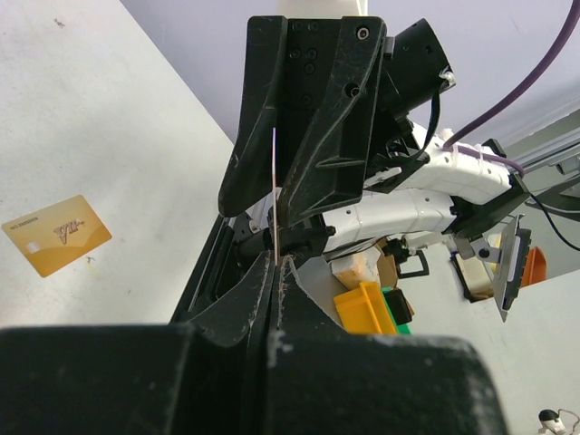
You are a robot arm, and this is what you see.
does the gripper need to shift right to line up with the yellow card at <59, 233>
No.
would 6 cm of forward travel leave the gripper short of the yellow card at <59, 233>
Yes.
